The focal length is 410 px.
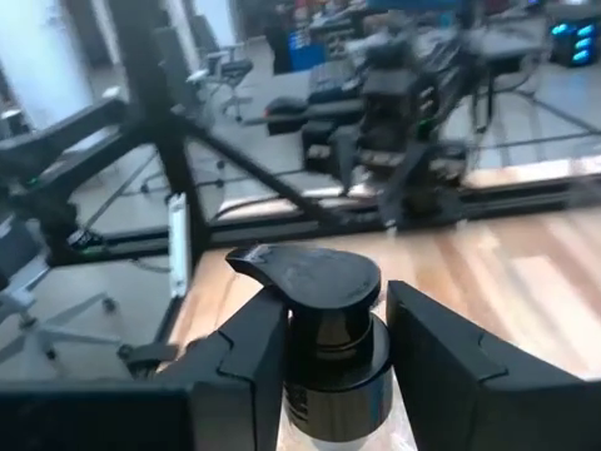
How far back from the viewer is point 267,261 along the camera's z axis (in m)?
0.10

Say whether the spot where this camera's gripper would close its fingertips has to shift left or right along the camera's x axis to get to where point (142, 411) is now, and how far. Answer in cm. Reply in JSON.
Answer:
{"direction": "left", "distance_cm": 2.4}

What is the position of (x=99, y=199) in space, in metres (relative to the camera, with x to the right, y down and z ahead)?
(-1.359, -0.173, 2.714)

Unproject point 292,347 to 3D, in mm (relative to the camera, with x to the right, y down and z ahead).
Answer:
(-2, 29, 95)

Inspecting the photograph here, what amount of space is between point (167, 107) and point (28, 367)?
52.17 inches

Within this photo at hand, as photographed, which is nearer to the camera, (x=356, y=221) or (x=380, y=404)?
(x=380, y=404)

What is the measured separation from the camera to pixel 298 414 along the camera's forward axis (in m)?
0.10

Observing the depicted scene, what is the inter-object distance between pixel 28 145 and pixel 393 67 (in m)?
0.51

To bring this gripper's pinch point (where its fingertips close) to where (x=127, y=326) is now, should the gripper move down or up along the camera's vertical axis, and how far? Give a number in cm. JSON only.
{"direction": "down", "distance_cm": 38.9}

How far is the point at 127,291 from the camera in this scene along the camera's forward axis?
1823mm

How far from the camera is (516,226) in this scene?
58.4 cm

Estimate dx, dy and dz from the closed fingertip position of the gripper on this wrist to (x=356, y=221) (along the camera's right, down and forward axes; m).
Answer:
(0.074, -0.025, 0.505)

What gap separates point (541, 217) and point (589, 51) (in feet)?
14.70

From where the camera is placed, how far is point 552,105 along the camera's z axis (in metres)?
3.26

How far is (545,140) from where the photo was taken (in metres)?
2.76

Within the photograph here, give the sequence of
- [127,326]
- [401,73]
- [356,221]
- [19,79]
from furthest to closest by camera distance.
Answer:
[19,79] → [127,326] → [356,221] → [401,73]

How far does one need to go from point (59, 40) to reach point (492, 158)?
10.203ft

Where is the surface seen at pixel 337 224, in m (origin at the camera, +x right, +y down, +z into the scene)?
(0.056, -0.001, 0.614)

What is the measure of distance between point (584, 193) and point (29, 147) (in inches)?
32.17

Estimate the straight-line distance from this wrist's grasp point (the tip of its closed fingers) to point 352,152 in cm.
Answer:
38.9

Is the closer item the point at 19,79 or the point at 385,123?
the point at 385,123

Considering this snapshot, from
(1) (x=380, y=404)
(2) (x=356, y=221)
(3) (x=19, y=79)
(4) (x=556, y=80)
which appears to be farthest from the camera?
(4) (x=556, y=80)

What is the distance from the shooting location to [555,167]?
2.261 ft

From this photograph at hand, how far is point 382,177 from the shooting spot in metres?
0.48

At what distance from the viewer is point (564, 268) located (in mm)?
495

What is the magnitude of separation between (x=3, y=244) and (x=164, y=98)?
95.9 cm

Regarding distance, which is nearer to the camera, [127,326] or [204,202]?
[204,202]
